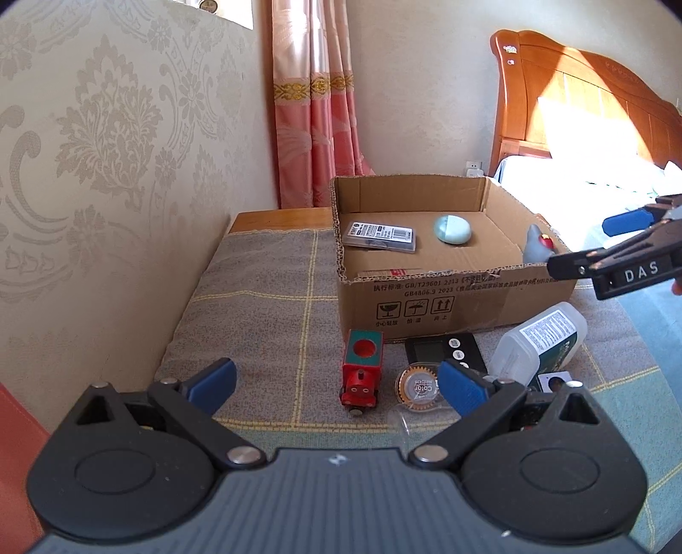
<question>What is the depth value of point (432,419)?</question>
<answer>It's 0.232 m away.</answer>
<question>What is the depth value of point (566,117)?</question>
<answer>It's 1.015 m away.</answer>
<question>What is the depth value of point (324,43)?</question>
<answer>It's 0.694 m away.</answer>
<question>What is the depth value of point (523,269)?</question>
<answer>It's 0.250 m away.</answer>
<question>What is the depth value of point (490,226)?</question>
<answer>It's 0.439 m away.</answer>
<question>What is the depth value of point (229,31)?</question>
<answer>It's 0.418 m away.</answer>
